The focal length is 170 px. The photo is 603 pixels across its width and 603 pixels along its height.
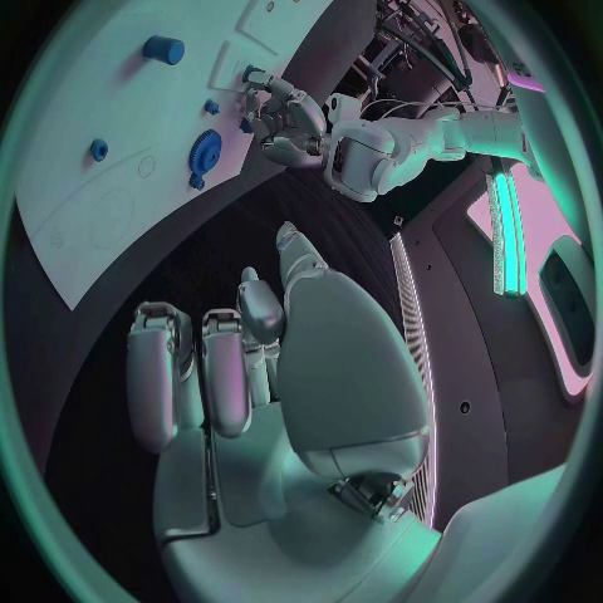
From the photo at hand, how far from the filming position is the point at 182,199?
0.770ft

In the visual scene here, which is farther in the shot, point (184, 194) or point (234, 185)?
point (234, 185)

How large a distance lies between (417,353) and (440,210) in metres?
1.898

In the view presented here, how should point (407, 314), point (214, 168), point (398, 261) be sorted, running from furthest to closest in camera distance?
point (398, 261) → point (407, 314) → point (214, 168)

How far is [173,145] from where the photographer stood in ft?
0.481

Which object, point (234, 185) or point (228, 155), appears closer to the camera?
point (228, 155)

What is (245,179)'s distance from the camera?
0.439 m

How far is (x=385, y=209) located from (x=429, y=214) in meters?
0.752

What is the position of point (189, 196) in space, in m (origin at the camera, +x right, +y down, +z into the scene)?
(-0.193, -0.150, 0.247)

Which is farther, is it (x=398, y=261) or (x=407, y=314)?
(x=398, y=261)

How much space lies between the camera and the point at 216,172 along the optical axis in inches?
11.11

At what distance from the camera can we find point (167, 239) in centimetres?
27.1

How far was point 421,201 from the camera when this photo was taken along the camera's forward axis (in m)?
2.220

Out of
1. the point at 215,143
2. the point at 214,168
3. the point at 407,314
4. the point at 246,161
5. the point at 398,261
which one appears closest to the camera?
the point at 215,143

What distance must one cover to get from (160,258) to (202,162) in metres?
0.184

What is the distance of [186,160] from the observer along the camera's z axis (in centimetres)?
18.7

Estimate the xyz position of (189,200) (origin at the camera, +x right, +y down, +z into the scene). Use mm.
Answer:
(-196, -147, 253)

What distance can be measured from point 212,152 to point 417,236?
2.846 meters

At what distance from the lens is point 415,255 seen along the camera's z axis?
80.14 inches

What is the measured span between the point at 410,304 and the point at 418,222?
1.336 meters

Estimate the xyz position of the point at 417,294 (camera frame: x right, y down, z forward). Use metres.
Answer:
(1.445, -0.057, 1.717)

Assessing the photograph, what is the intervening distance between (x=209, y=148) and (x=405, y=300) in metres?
2.235

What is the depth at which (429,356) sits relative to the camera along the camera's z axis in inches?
49.34
